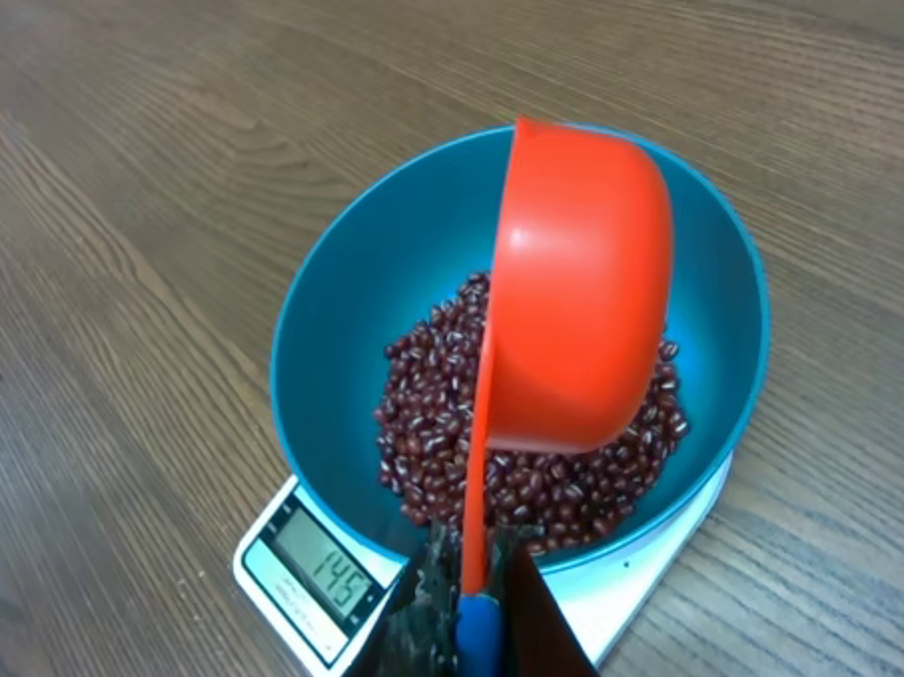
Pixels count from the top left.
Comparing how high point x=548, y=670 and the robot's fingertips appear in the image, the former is lower.
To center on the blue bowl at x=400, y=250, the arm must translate left.
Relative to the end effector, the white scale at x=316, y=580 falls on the left.
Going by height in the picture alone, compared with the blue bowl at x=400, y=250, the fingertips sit lower.
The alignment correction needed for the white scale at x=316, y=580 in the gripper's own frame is 3.0 inches left and 5.5 inches down.
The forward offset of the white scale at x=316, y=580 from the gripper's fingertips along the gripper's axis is 5.4 inches.
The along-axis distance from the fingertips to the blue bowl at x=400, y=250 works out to 7.6 inches.
